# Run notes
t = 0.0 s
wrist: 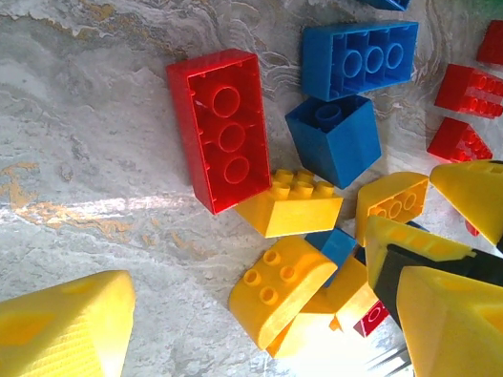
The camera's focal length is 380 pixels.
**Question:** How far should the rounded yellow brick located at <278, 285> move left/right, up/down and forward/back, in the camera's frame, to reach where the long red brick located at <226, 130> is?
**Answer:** 2.4 centimeters left; 8.3 centimeters up; 4.8 centimeters back

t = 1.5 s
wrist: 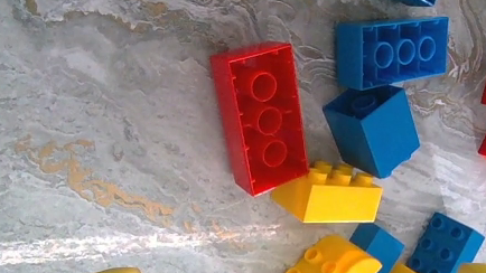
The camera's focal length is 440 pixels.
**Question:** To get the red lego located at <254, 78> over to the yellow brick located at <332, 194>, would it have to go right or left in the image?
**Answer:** right

